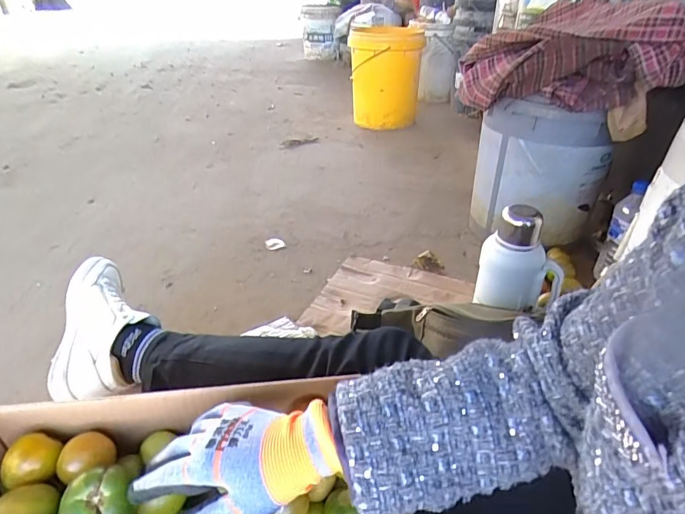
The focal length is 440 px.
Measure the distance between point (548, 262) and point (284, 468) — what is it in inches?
22.26

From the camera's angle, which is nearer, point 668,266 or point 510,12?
point 668,266

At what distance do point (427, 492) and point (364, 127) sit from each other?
1.691m

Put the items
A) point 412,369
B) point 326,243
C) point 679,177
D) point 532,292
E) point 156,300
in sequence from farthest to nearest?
point 326,243, point 156,300, point 532,292, point 679,177, point 412,369

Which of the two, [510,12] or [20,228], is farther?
[510,12]

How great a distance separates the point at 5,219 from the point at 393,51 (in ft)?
4.089

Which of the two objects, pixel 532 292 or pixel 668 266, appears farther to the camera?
pixel 532 292

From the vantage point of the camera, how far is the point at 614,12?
697 mm

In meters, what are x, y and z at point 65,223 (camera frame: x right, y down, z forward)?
(-0.695, -0.087, 1.140)

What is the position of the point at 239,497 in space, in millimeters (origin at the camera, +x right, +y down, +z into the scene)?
(-72, 169, 321)

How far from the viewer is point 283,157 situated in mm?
1520

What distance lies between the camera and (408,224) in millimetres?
1130

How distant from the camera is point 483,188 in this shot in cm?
99.3

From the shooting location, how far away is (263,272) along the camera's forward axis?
0.978 metres

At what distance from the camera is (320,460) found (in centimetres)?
32.3

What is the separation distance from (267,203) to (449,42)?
3.766ft

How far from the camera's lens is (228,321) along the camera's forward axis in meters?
0.851

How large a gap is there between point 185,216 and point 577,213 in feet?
3.087

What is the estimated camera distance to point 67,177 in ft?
4.551

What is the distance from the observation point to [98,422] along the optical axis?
43.0 centimetres

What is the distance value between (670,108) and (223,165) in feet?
4.077

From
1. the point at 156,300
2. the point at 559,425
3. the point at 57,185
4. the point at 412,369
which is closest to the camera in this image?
the point at 559,425

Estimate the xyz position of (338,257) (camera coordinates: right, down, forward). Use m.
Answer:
(-0.008, 0.000, 1.015)
